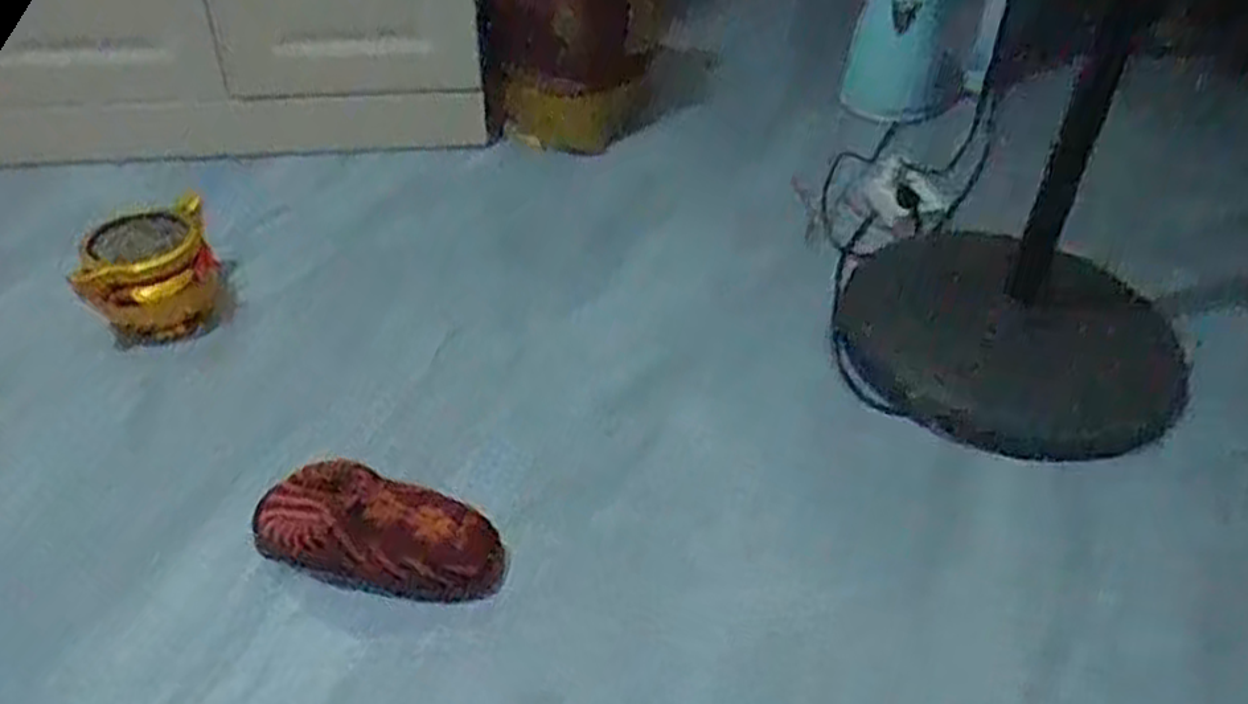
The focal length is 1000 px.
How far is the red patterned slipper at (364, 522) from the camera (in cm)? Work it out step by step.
Opposite edges: (263, 495), (503, 583)
Real size across the view: about 24.3 cm
Size in pixels = sqrt((503 - 263)^2 + (583 - 495)^2) = 256 px
Distance = focal length * real size / size in pixels = 1000 * 24.3 / 256 = 94.9 cm
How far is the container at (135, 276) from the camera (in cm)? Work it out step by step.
Opposite edges: (79, 297), (215, 254)
Real size across the view: about 18.4 cm
Size in pixels = sqrt((215 - 79)^2 + (297 - 254)^2) = 143 px
Distance = focal length * real size / size in pixels = 1000 * 18.4 / 143 = 128.7 cm
